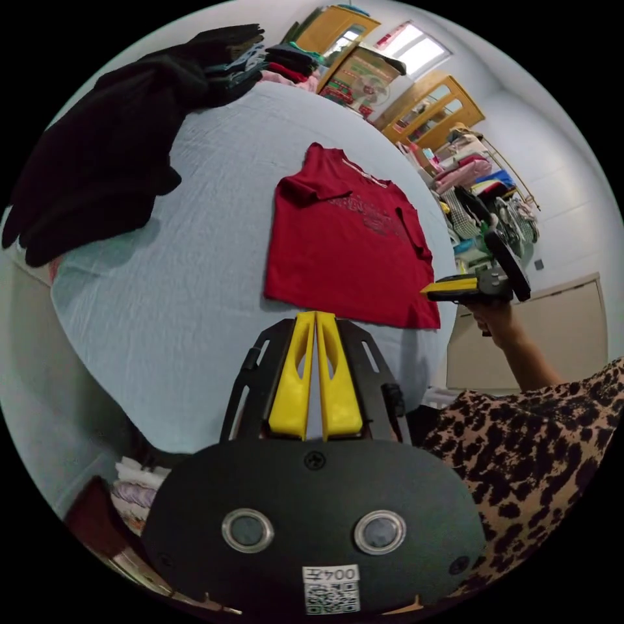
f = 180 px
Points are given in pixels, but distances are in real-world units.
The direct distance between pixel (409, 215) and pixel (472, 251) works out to 164.0 centimetres.
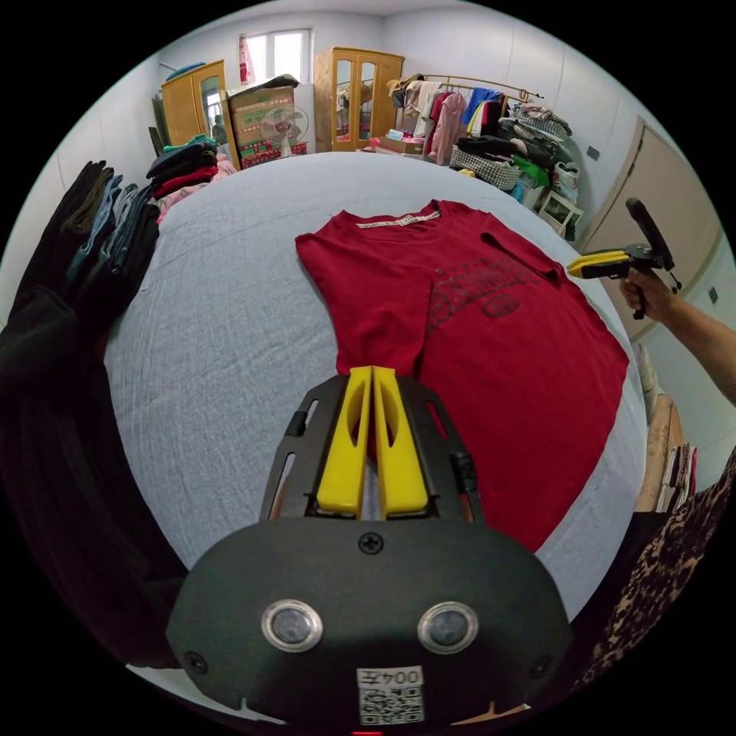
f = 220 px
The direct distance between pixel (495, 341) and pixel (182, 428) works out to 31.9 centimetres.
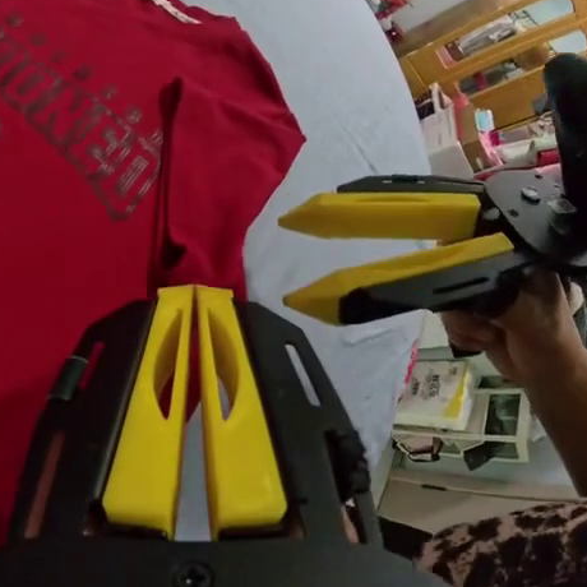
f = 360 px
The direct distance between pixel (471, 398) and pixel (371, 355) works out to 150.1 centimetres.
